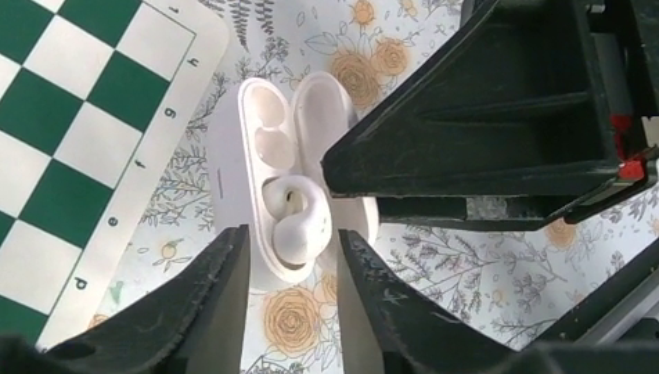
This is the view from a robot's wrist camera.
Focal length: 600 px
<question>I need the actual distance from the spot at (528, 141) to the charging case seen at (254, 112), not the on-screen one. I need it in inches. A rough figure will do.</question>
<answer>That's roughly 3 inches.</answer>
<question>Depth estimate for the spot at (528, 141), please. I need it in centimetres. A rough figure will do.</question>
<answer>Maybe 18 centimetres.</answer>
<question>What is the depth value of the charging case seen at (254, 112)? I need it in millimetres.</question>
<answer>I'd say 186 millimetres.</answer>
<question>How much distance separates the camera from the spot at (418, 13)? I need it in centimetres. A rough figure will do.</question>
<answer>The camera is 47 centimetres from the spot at (418, 13).</answer>
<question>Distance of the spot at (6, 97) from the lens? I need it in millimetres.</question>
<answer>The spot at (6, 97) sits about 304 millimetres away.</answer>
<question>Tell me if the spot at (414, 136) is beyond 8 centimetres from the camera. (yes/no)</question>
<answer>Yes.</answer>
